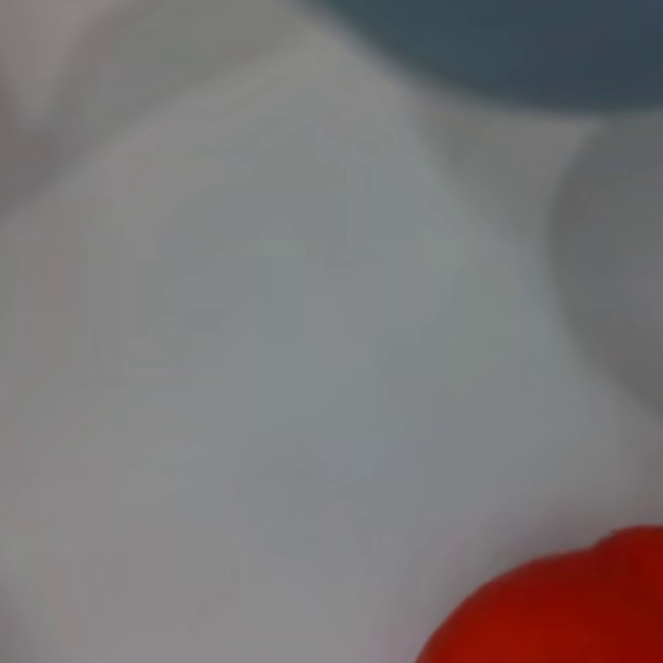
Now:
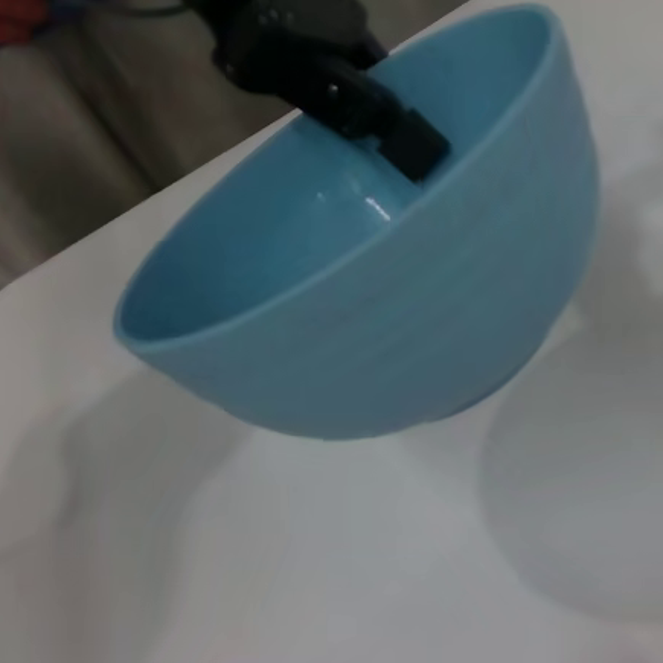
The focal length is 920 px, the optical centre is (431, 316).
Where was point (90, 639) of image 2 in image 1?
out of view
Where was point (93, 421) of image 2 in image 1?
out of view
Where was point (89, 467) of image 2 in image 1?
out of view
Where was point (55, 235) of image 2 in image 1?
out of view
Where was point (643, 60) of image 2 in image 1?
out of view
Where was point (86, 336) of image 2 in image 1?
out of view
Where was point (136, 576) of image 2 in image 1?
out of view
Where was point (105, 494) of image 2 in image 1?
out of view
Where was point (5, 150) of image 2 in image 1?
out of view
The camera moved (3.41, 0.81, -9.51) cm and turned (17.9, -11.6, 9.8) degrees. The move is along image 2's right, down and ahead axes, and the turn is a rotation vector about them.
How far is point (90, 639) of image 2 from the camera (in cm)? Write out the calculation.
In image 1: out of view, so can't triangulate
Estimated depth ≈ 37.5 cm
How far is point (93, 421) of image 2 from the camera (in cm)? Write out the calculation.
In image 1: out of view, so can't triangulate
Estimated depth ≈ 48.8 cm
